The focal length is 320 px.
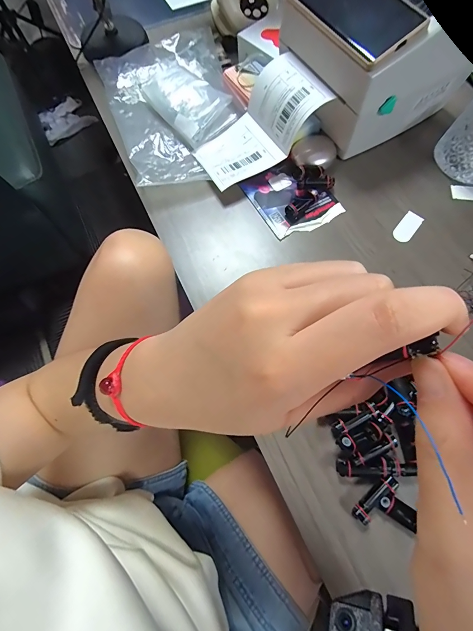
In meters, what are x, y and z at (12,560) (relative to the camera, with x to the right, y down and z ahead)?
(-0.129, 0.141, 0.204)

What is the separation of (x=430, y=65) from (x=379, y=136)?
9.3cm

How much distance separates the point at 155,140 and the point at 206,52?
185 millimetres

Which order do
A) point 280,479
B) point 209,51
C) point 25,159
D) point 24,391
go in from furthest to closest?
point 25,159 → point 209,51 → point 280,479 → point 24,391

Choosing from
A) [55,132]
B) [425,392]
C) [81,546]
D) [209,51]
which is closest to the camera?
[425,392]

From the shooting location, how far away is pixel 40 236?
946 mm

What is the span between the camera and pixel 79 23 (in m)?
0.550

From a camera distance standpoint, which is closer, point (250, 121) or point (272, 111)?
point (272, 111)

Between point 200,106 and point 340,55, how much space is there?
193mm

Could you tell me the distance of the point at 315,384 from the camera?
0.339 feet

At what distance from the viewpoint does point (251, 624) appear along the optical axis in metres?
0.388

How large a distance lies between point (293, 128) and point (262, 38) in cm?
19.9

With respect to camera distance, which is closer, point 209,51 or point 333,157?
point 333,157

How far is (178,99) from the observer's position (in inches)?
17.62

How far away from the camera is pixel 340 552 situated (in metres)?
0.293

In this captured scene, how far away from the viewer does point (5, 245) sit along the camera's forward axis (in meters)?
0.916

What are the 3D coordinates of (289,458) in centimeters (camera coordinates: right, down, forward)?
(5.6, 14.4, 33.2)

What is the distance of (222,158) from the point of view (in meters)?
0.435

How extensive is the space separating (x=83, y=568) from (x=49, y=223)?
3.075 ft

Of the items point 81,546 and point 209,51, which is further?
point 209,51

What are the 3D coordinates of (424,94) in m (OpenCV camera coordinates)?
(0.241, -0.282, 0.385)

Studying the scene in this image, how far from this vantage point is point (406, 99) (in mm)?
374

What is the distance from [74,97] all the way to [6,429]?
69.08 inches
